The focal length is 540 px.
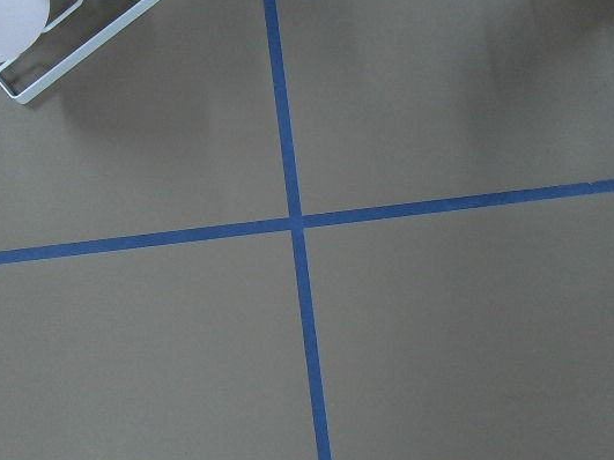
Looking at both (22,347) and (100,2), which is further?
(100,2)

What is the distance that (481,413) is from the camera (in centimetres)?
41.3

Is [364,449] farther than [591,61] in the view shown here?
No

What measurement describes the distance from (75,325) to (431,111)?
0.325 metres

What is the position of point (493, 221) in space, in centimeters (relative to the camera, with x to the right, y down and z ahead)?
(14.5, -0.7, 42.8)

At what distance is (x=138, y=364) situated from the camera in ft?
1.332

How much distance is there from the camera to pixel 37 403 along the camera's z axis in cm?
40.0

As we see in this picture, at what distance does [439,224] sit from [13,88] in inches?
13.90

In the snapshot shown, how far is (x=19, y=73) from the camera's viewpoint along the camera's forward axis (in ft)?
1.382

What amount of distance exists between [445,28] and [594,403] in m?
0.316

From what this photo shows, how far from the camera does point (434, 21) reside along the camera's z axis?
0.441m

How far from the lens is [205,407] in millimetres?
405

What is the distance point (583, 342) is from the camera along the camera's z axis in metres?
0.422

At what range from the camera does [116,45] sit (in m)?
0.428

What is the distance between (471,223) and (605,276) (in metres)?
0.112

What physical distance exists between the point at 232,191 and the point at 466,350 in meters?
0.219

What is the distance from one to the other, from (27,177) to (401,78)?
306 mm

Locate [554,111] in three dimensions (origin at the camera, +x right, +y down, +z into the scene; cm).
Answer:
(19.5, -9.4, 43.8)

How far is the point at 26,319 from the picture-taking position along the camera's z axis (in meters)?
0.405

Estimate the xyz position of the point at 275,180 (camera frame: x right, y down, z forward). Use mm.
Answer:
(-25, -39, 424)
